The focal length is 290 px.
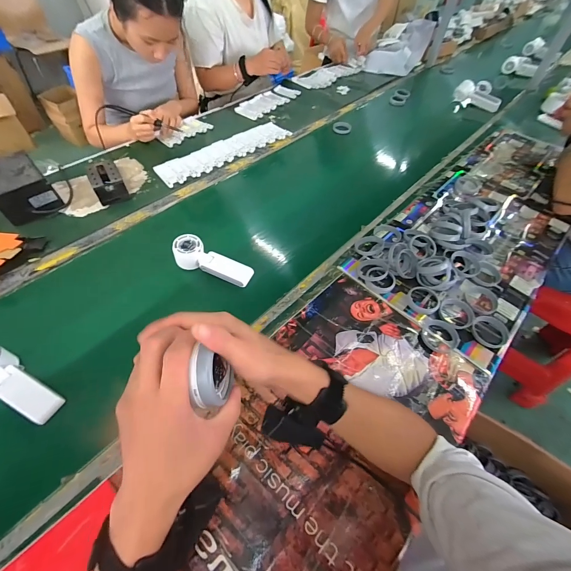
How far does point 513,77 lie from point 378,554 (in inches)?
70.22

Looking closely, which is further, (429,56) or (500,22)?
(500,22)

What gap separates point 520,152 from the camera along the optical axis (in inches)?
36.88

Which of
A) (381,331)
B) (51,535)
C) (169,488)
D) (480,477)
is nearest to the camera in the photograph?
(169,488)

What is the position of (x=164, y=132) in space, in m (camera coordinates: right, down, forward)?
(-0.376, -0.475, 0.910)

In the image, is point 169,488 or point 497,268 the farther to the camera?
point 497,268

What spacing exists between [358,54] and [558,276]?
1.13 meters

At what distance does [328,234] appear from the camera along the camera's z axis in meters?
2.00

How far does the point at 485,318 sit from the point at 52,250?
88.0 cm

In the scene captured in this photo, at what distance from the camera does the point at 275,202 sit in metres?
2.11

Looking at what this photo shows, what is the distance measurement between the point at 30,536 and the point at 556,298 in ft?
4.10

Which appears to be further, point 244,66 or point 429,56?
point 429,56

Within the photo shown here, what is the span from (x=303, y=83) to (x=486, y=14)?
1206 mm

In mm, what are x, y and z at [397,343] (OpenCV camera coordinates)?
(193, 99, 507)

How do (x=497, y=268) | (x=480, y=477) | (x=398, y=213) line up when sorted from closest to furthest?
(x=480, y=477) < (x=497, y=268) < (x=398, y=213)

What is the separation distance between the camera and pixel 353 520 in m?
0.36

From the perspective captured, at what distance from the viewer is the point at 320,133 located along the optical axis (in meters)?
1.76

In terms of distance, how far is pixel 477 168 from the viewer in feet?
2.72

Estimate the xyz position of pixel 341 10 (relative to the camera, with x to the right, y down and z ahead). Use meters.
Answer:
(0.245, -1.204, 1.283)

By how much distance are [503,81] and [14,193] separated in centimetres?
186.0

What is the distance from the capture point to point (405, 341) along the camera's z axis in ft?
1.67

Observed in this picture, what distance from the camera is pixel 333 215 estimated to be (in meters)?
1.94

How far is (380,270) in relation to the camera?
23.20 inches
